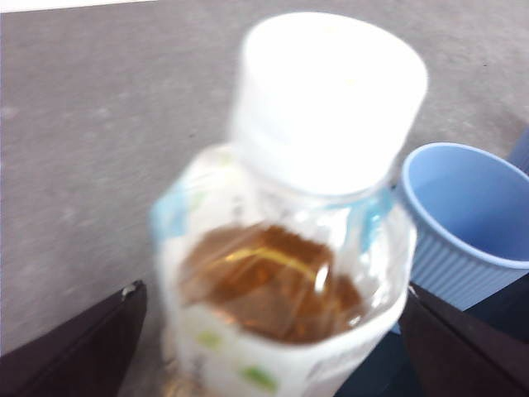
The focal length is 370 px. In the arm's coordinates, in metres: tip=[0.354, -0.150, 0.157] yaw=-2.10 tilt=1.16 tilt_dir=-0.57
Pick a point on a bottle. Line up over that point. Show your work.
Bottle: pixel (284, 272)
Going straight down, the gripper lands at: (273, 289)
Gap right in the picture ≈ -0.002 m
Gap up in the picture ≈ -0.022 m (measured parallel to the ground, though from here the point appears above the landing spot)
Picture right, in the arm's axes = (cos(yaw), sin(yaw)) = (cos(-2.10), sin(-2.10)) = (-0.505, -0.863)
Picture up, in the arm's axes = (-sin(yaw), cos(yaw)) = (0.863, -0.505)
Move = gap right × picture right + gap up × picture up = -0.002 × (-0.505, -0.863) + (-0.022) × (0.863, -0.505) = (-0.018, 0.013) m
New position = tip + move = (0.354, -0.150) + (-0.018, 0.013) = (0.336, -0.137) m
Distance to move = √((-0.018)² + 0.013²) = 0.022 m
Already lined up (within 0.02 m)? 0.022 ≥ 0.02, so no
